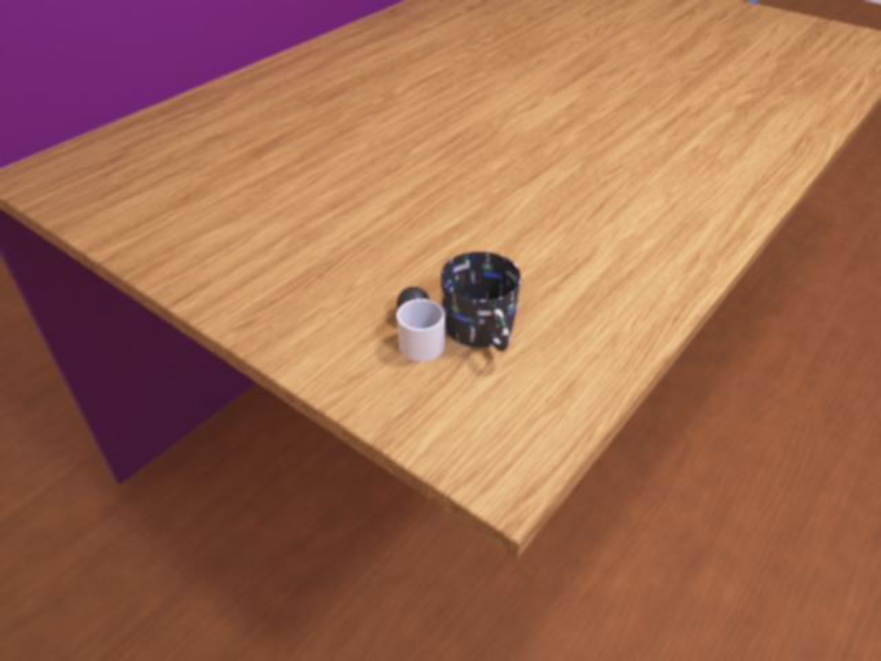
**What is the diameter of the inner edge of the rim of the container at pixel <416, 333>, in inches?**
2 inches

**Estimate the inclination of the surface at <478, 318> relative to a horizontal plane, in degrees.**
87°

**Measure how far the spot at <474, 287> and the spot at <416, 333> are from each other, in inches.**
5 inches

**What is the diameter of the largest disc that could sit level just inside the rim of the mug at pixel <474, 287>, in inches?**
4 inches

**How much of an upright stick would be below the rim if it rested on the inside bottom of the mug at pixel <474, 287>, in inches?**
3 inches

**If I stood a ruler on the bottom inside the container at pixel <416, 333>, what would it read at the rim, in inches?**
2 inches

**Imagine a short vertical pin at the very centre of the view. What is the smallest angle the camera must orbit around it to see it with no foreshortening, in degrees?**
42°

